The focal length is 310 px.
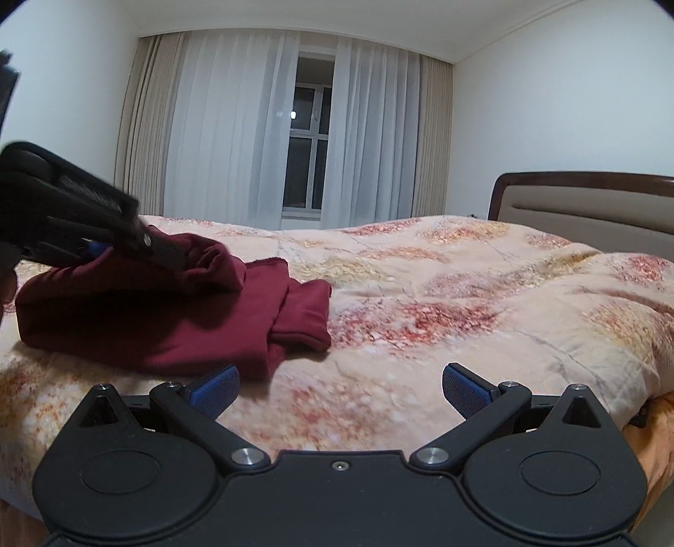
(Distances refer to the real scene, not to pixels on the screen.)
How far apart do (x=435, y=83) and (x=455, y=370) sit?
3.500 metres

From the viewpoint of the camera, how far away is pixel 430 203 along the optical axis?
9.927 feet

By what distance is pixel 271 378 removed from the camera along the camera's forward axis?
7.93 inches

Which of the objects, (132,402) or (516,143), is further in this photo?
(516,143)

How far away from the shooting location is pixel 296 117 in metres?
3.247

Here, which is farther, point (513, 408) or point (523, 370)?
point (523, 370)

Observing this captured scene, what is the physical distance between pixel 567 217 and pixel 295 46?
2800mm

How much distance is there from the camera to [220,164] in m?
2.594

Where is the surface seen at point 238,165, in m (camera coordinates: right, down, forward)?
(-0.948, -1.131, 2.634)

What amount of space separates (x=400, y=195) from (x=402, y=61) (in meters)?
1.493

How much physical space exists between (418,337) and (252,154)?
2.810m

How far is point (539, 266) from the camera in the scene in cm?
61.1

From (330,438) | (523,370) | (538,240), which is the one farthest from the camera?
(538,240)

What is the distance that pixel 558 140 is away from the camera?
1.485m

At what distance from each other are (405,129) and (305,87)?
1.345 meters

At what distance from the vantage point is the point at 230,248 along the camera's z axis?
62.0 cm

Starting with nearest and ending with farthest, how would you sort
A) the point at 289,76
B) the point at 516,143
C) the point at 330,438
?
the point at 330,438, the point at 516,143, the point at 289,76

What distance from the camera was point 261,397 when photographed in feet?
0.599

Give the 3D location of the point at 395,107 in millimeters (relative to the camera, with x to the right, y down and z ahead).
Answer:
(537, -1815, 2742)

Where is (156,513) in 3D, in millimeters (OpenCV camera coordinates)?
(-31, 37, 35)

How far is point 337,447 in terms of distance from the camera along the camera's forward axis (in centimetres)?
15.2

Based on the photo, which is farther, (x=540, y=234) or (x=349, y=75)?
(x=349, y=75)

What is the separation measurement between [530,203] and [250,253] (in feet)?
5.655
